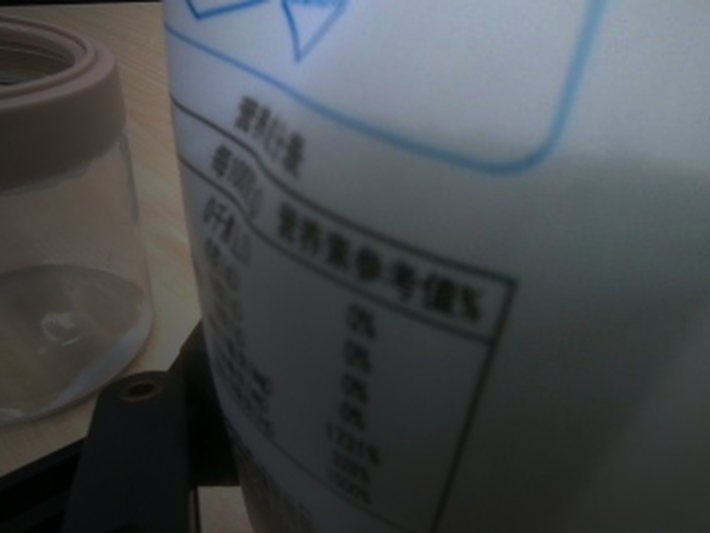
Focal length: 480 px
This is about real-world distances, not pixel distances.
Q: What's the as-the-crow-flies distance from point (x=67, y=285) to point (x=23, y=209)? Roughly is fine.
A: 3 cm
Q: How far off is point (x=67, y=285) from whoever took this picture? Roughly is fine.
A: 14 cm
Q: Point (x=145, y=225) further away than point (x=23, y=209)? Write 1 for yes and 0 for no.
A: 1
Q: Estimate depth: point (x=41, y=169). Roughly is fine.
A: 11 cm
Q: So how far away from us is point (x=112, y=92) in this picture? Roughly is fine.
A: 13 cm
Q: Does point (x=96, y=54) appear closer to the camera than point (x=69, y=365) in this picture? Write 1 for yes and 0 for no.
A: 1
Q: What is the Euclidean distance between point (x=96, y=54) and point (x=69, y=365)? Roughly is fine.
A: 9 cm
